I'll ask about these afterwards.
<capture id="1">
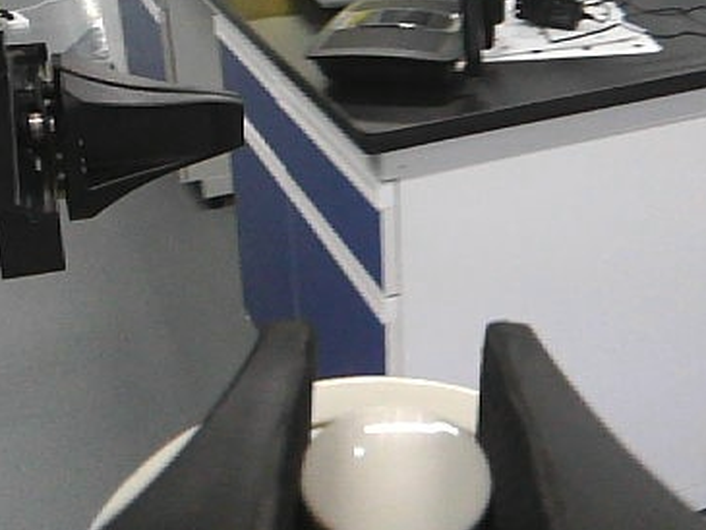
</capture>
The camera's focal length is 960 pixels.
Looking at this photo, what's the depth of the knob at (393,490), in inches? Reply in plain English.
4.0 in from the camera.
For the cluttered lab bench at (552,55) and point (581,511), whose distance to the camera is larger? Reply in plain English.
The cluttered lab bench at (552,55) is farther.
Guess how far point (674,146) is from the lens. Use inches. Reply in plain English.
Roughly 44.8 in.
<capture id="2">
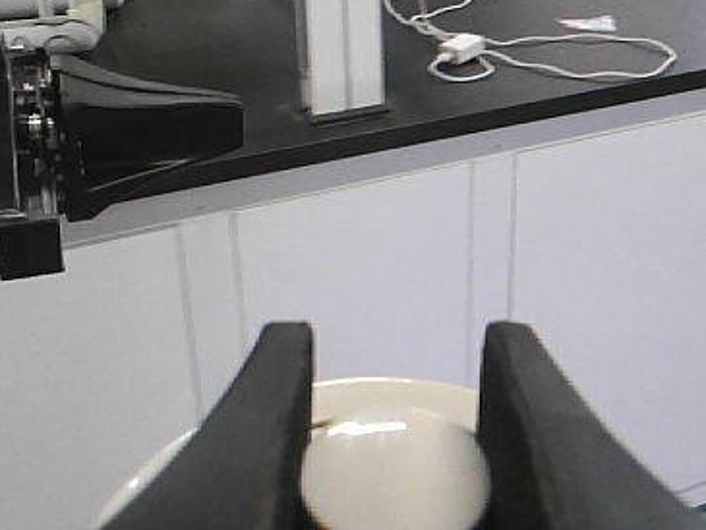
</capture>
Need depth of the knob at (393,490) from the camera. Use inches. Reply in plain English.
The depth is 4.1 in.
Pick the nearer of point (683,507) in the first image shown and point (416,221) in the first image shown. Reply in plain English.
point (683,507) in the first image shown
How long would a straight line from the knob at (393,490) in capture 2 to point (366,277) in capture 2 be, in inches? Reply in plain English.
About 38.2 in apart.
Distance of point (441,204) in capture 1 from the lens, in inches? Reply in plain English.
Around 41.9 in.
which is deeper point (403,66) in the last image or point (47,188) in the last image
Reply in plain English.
Farther: point (403,66) in the last image
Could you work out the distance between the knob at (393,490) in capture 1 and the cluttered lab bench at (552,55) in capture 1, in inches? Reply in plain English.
45.4 in
